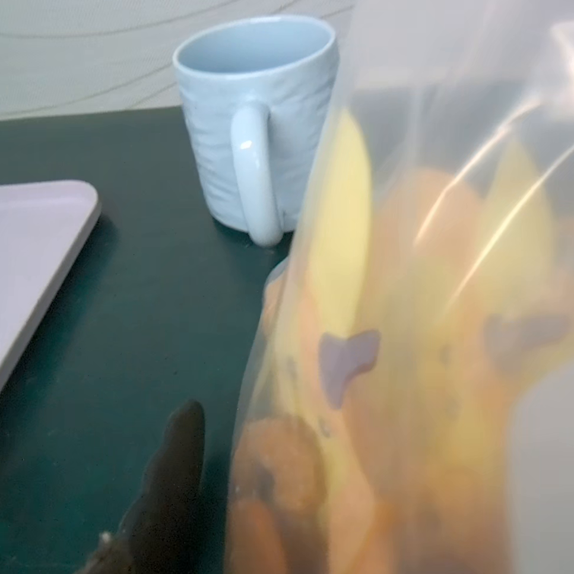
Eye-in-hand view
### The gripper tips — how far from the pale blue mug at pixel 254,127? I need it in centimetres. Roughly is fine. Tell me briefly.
Straight-line range from the fingertips to the pale blue mug at pixel 254,127: 19 cm.

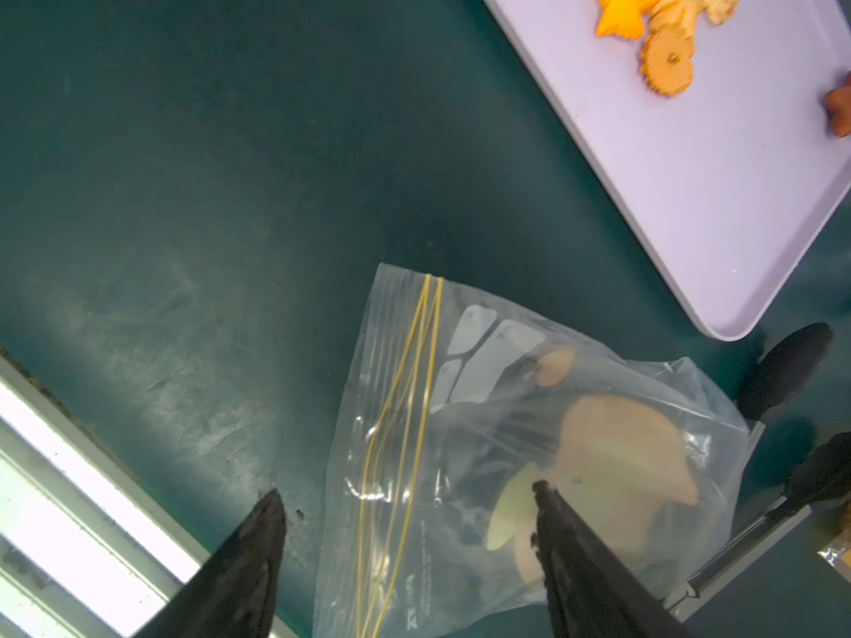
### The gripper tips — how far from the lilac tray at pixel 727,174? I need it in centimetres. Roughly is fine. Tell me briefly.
Straight-line range from the fingertips to the lilac tray at pixel 727,174: 33 cm.

